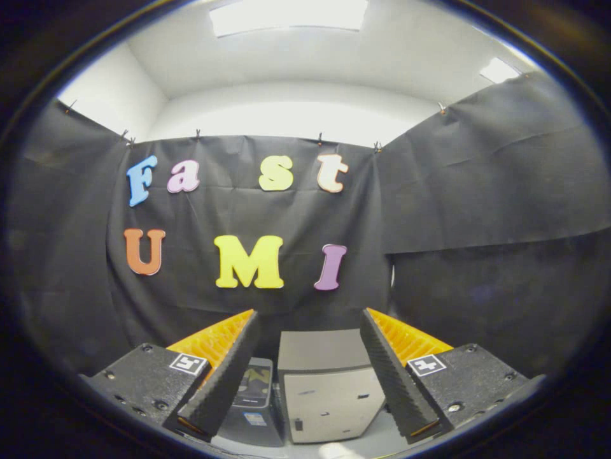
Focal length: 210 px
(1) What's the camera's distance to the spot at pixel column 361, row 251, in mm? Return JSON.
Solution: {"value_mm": 1124}
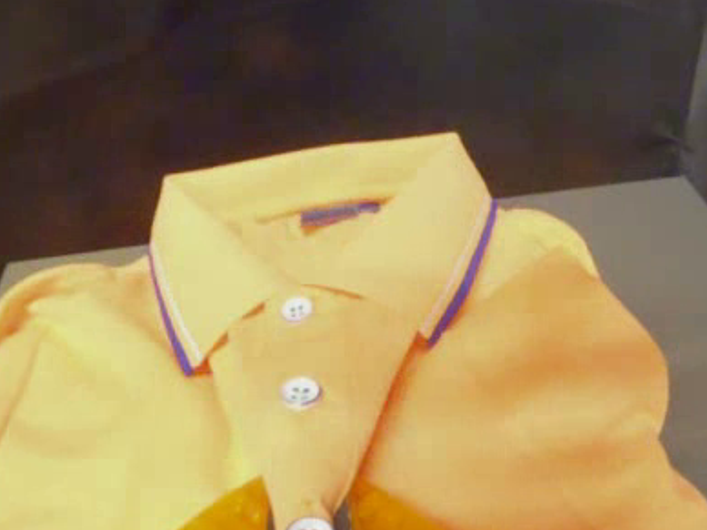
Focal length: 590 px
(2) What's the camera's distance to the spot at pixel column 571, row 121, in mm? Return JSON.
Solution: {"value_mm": 568}
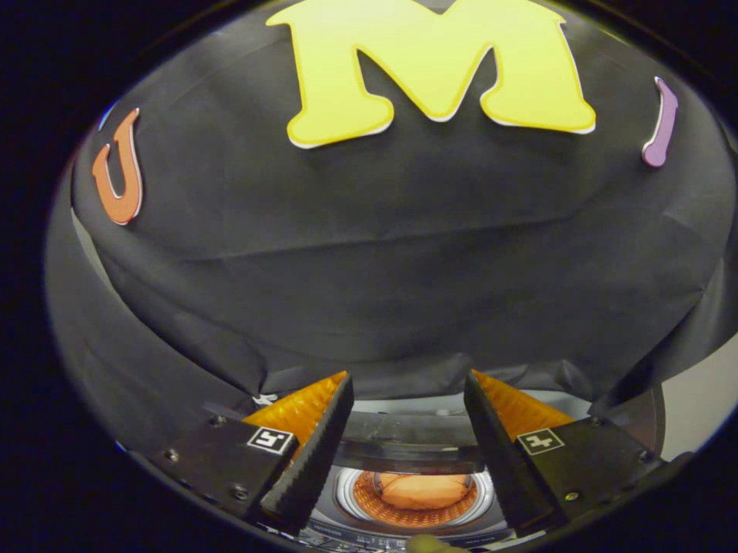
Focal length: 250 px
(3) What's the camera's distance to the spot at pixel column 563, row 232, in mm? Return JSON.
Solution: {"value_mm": 315}
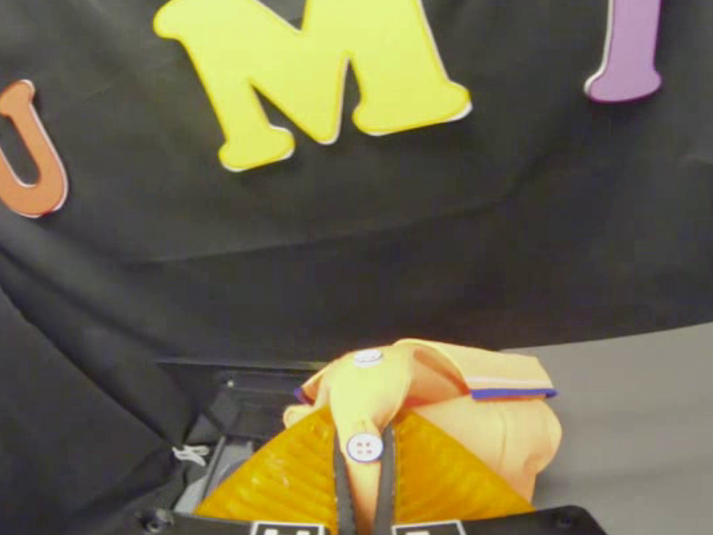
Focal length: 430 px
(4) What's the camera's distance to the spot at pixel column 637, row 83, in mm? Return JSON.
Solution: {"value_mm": 460}
